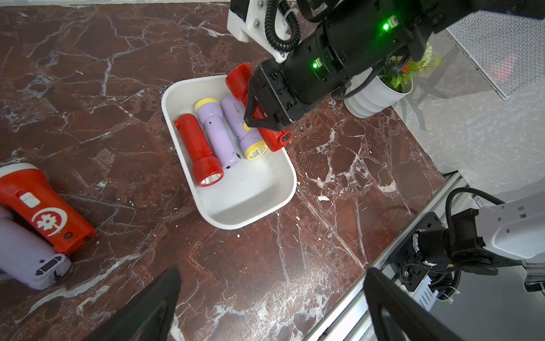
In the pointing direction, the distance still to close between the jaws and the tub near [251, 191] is 24 centimeters.
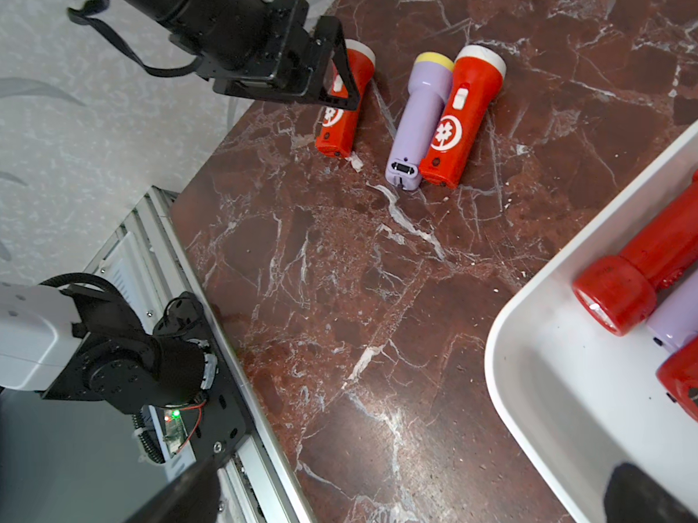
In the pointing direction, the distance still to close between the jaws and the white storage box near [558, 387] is 15 centimeters.
